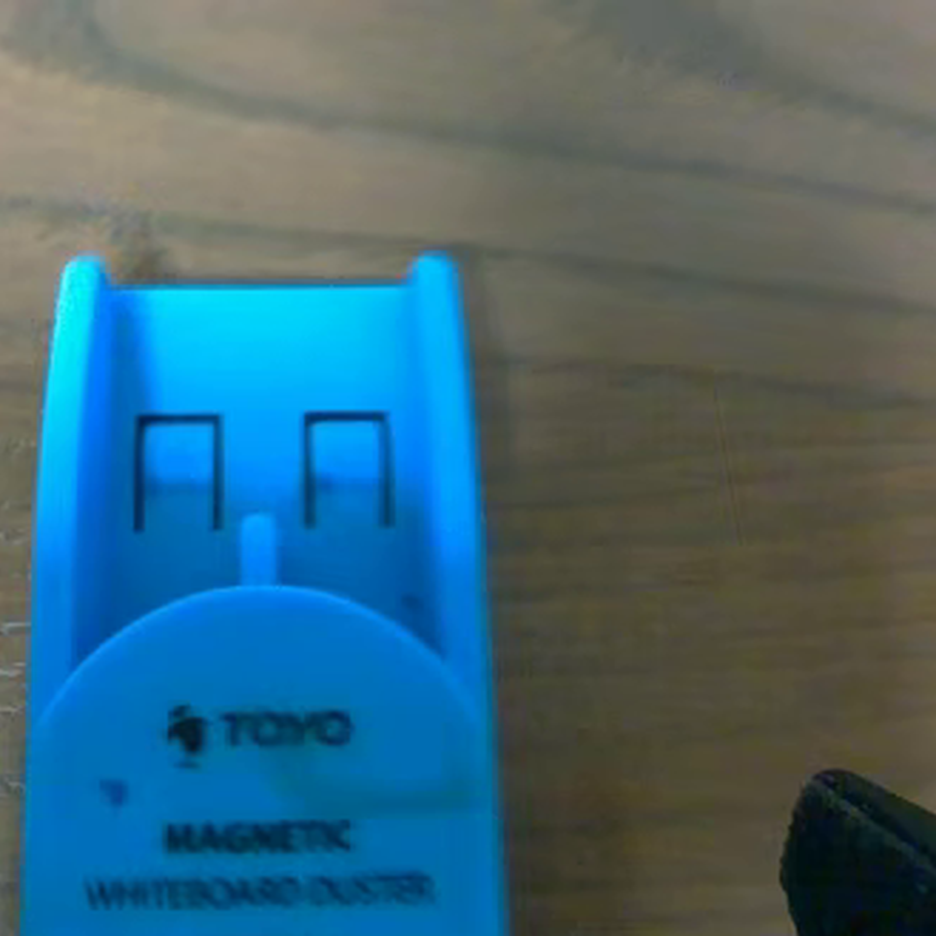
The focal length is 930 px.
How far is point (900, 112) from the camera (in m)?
0.152
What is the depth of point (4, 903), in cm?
11.9
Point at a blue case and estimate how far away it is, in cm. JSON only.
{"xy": [266, 880], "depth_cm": 9.6}
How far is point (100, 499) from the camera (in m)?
0.116
